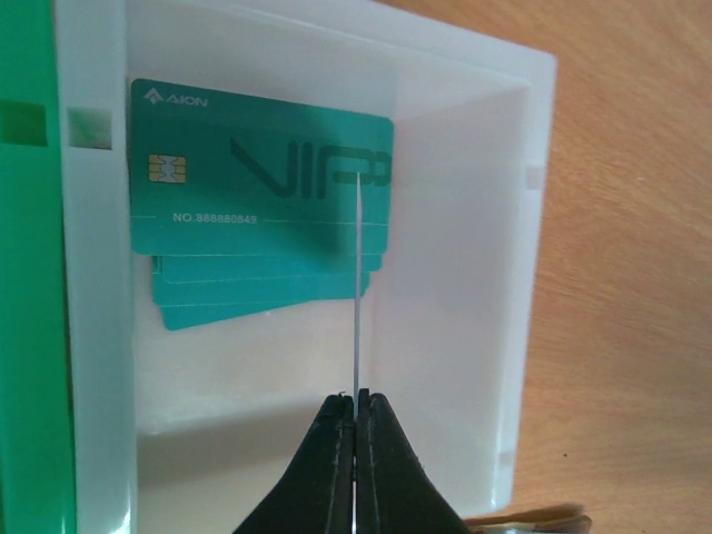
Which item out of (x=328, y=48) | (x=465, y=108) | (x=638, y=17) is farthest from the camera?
(x=638, y=17)

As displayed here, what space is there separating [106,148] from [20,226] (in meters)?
0.019

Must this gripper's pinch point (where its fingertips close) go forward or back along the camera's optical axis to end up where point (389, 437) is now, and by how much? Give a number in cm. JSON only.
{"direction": "back", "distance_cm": 2.4}

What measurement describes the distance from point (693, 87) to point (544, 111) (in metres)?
0.249

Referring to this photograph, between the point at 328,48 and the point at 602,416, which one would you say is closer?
the point at 328,48

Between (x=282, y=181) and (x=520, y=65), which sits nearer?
(x=520, y=65)

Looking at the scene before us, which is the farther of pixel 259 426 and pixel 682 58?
pixel 682 58

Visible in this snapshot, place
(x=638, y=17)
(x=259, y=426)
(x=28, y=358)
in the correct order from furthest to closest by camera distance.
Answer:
(x=638, y=17)
(x=259, y=426)
(x=28, y=358)

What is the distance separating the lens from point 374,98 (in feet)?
0.477

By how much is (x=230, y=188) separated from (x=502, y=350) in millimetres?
102

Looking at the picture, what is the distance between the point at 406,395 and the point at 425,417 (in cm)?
1.4

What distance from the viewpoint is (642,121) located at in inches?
10.60

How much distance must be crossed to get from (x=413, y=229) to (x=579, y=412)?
0.202 metres

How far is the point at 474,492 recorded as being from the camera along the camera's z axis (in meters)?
0.142

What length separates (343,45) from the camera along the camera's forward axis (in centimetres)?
9.9

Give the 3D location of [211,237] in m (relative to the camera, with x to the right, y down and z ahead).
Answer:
(-0.047, -0.009, 0.147)

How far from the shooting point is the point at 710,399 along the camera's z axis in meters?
0.361

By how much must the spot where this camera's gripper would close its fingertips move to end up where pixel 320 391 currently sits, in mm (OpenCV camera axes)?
(-14, 22, 96)

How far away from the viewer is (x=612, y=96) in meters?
0.253

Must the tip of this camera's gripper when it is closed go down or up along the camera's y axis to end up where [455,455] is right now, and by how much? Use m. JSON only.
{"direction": "down", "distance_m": 0.033}

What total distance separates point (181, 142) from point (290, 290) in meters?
0.067

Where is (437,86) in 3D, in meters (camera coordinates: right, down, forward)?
(0.025, -0.052, 0.127)

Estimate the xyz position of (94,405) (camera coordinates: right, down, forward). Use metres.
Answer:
(-0.049, 0.027, 0.081)

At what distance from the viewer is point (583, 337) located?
0.895ft

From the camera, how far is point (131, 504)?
3.46 inches

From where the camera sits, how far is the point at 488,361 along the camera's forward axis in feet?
0.446

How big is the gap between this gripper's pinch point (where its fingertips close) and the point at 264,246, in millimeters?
79
